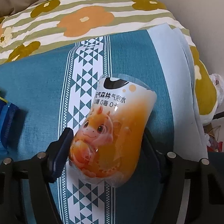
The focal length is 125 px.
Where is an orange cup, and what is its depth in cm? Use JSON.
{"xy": [111, 130], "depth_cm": 8.4}
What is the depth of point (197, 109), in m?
0.082
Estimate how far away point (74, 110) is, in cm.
15.5
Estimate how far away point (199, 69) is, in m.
0.274
